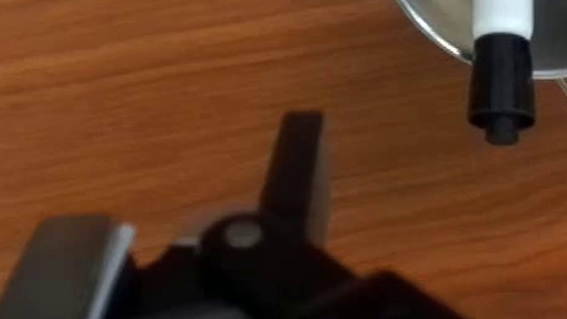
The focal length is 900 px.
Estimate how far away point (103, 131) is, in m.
0.340
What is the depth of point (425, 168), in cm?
34.7
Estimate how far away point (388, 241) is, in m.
0.359
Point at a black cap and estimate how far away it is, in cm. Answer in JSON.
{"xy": [501, 109], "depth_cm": 23.0}
